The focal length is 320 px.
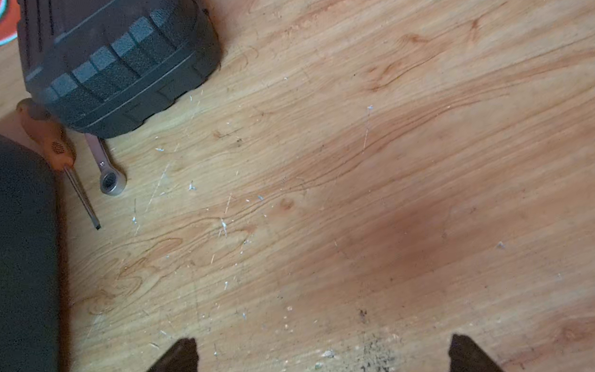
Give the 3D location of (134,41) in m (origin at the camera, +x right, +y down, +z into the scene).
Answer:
(-0.109, -0.092, 0.224)

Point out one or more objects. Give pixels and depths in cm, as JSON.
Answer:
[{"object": "black hard case", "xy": [109, 17], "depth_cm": 23.4}, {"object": "storage box", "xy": [0, 265], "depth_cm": 21.3}, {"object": "small wrench", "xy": [106, 175], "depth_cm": 27.4}, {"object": "screwdriver", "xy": [60, 147], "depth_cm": 30.1}]

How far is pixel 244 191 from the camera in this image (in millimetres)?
229

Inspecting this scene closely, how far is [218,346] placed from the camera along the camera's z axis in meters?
0.201

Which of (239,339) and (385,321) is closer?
(385,321)

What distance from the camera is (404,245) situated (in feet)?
0.585

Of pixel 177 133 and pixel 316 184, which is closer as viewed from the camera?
pixel 316 184

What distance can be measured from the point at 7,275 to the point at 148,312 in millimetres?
84

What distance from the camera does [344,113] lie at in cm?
21.9

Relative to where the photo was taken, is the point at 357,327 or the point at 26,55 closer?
the point at 357,327

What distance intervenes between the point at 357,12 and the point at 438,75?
8.5 cm

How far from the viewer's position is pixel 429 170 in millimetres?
186

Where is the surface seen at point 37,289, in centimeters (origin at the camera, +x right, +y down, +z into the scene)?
(-17.1, 6.3, 23.1)

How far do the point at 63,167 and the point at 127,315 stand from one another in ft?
0.479

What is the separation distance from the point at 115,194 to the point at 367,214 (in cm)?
20.4

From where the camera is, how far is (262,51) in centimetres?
26.6

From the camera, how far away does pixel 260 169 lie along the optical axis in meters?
0.230

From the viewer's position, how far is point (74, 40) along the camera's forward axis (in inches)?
9.44
